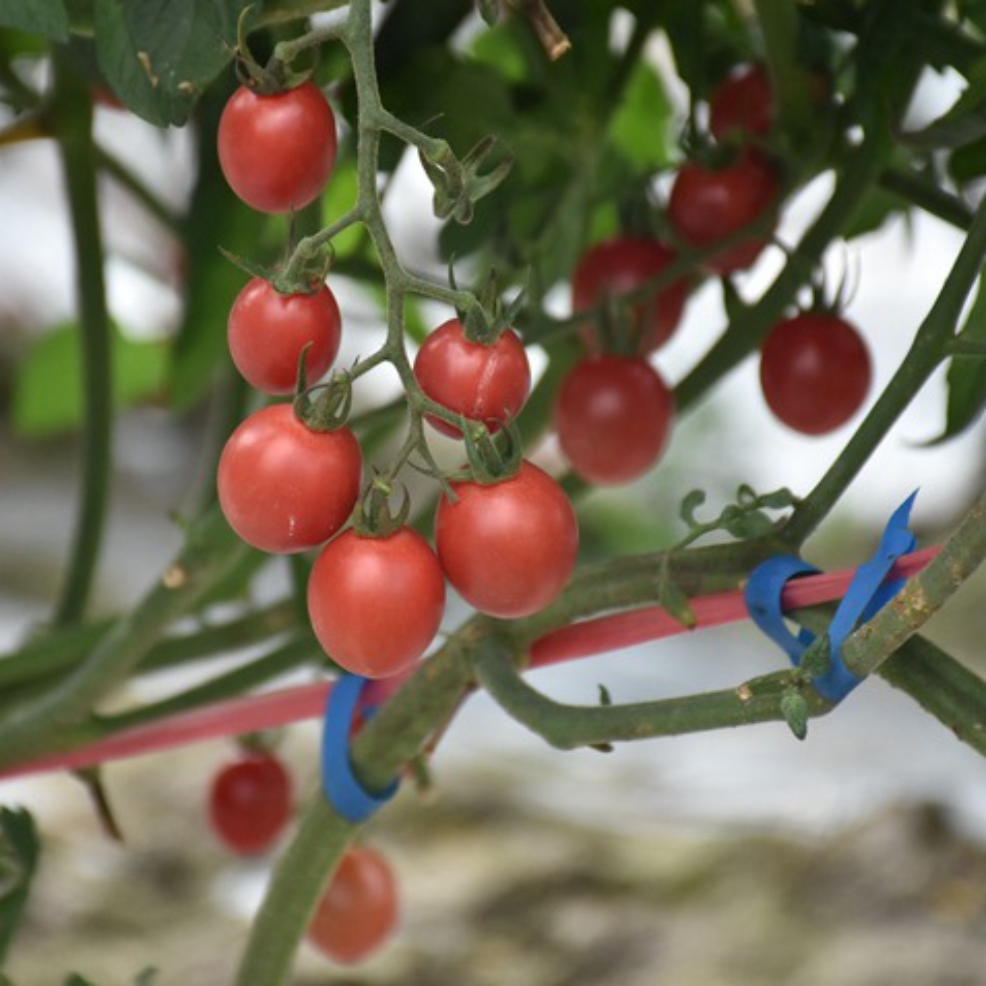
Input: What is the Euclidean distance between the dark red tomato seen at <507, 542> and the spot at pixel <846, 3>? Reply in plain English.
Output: Around 21.4 cm.
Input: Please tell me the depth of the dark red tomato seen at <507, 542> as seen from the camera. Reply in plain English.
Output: Maybe 48.6 cm.
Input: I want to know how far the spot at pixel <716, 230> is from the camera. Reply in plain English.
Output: About 66.9 cm.
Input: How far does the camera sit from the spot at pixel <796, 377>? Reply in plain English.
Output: Close to 66.3 cm.
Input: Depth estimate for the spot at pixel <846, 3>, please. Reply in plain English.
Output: Roughly 64.6 cm.
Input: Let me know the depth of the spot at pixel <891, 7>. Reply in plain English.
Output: Estimated at 61.7 cm.
